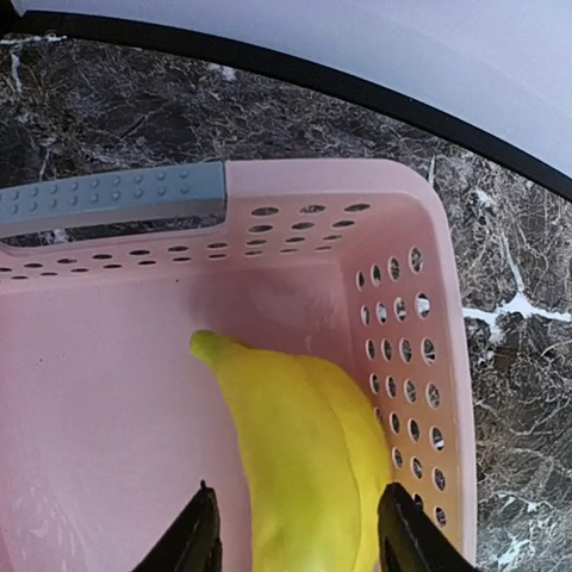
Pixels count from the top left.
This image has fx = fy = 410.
Measured from the fingertips, the basket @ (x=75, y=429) is 0.124 meters away.
